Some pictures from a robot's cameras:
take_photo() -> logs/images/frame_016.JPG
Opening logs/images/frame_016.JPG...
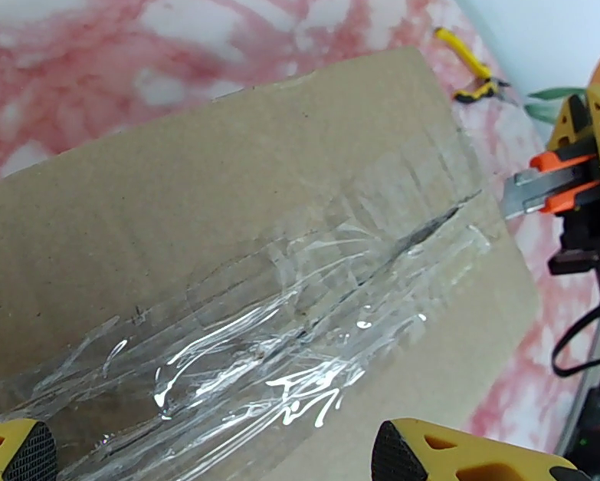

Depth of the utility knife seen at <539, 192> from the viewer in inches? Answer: Seen from the camera, the utility knife seen at <539, 192> lies at a depth of 9.0 inches.
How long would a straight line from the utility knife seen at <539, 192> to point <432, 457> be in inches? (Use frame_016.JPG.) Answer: As the crow flies, the utility knife seen at <539, 192> to point <432, 457> is 7.3 inches.
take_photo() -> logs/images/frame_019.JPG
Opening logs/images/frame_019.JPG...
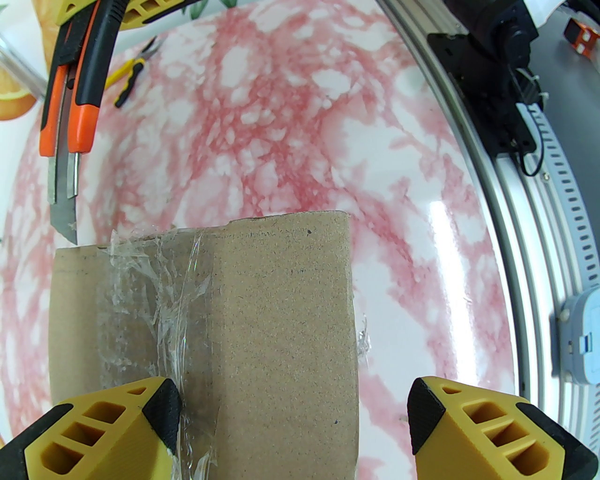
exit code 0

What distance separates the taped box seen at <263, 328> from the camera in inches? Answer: In camera coordinates, the taped box seen at <263, 328> has a depth of 3.7 inches.
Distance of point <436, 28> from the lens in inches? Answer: The camera's distance to point <436, 28> comes out to 12.9 inches.
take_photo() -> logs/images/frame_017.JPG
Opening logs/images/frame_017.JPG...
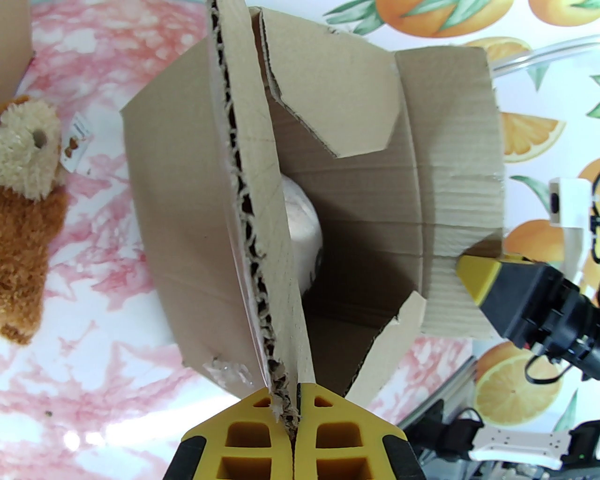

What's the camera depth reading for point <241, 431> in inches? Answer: Point <241, 431> appears at a camera distance of 2.7 inches.
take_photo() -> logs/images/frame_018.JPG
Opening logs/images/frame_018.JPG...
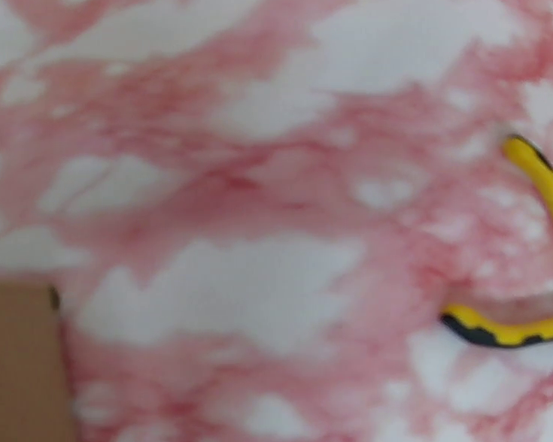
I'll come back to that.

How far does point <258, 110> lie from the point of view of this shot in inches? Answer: The camera sees point <258, 110> at a depth of 8.0 inches.
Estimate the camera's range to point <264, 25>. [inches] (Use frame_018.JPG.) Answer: The distance between the lens and point <264, 25> is 8.3 inches.
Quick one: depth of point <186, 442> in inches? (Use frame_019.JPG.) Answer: Measured from the camera, point <186, 442> is 3.4 inches away.
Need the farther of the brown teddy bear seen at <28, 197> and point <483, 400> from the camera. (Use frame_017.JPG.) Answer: Comparing the brown teddy bear seen at <28, 197> with point <483, 400>, the object at greater depth is point <483, 400>.
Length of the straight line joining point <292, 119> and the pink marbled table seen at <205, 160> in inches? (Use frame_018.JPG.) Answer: The distance separating point <292, 119> and the pink marbled table seen at <205, 160> is roughly 1.6 inches.
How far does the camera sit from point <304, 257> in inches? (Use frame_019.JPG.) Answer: The z-distance from the camera to point <304, 257> is 3.8 inches.
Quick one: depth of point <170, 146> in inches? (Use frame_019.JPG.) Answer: In camera coordinates, point <170, 146> has a depth of 13.0 inches.
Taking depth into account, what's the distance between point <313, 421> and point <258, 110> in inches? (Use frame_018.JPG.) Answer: distance from point <313, 421> to point <258, 110> is roughly 5.0 inches
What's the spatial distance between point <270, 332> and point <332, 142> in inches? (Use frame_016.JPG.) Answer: A string stretched from point <270, 332> to point <332, 142> would measure 2.4 inches.
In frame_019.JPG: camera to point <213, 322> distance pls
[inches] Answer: Point <213, 322> appears at a camera distance of 3.8 inches.
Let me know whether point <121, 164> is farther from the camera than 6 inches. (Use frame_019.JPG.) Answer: yep
